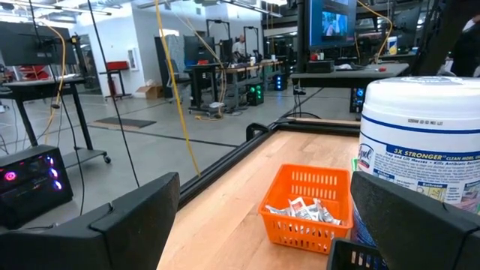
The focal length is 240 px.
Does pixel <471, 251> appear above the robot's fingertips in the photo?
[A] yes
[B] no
[B]

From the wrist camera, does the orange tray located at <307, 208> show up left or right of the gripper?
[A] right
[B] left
[A]

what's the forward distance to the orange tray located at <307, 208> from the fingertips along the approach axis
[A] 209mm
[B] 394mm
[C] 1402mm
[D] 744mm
[A]

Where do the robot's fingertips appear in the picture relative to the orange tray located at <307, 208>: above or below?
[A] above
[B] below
[A]

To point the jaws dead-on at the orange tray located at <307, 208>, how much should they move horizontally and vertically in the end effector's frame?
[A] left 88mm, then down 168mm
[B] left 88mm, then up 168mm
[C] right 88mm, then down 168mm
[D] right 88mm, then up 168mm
[C]

